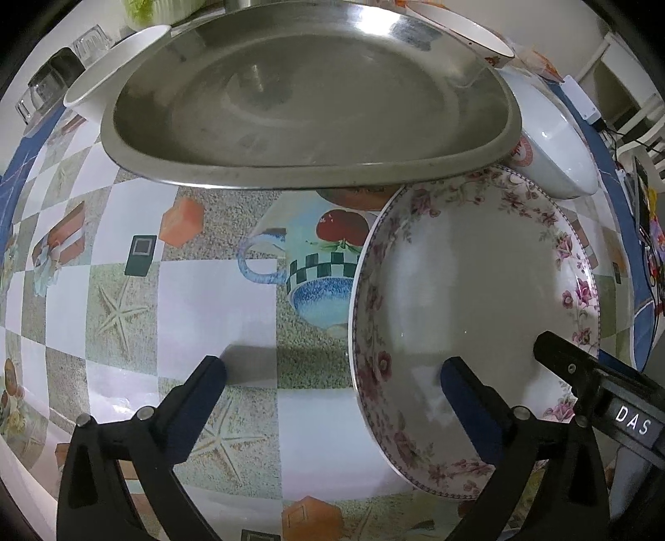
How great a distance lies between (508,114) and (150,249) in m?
0.190

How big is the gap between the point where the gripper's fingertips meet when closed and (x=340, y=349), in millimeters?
21

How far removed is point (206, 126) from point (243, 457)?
16.5cm

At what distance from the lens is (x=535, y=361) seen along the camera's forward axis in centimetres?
11.0

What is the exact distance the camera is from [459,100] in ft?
0.356

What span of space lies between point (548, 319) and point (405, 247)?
0.109m

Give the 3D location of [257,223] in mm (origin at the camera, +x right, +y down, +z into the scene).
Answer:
(-36, -31, 119)

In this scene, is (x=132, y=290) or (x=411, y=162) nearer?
(x=411, y=162)

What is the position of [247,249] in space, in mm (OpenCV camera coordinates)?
(-40, -17, 116)

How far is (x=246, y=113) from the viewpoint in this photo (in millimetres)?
108

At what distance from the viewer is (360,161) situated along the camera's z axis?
0.335 feet

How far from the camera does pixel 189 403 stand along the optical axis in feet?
0.229

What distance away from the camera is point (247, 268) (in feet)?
0.375

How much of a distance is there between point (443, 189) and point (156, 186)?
162 millimetres

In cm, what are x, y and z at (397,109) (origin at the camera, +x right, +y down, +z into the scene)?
(3.7, -9.8, 11.4)

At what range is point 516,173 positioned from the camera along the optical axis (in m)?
0.109

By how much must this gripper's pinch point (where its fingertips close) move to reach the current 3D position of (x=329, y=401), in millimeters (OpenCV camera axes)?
(0, 17, -24)

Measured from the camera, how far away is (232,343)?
10.8 cm

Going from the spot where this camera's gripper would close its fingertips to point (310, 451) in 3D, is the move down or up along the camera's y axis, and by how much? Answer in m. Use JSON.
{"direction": "down", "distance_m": 0.041}

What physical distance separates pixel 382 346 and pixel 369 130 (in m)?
0.102

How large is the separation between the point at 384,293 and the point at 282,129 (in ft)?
0.301

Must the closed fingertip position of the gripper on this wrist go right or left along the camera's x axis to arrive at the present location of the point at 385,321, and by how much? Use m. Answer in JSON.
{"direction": "right", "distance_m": 0.023}

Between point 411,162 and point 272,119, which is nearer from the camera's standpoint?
point 411,162

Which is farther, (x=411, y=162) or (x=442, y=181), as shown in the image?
(x=442, y=181)

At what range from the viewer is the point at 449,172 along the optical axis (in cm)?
6.0
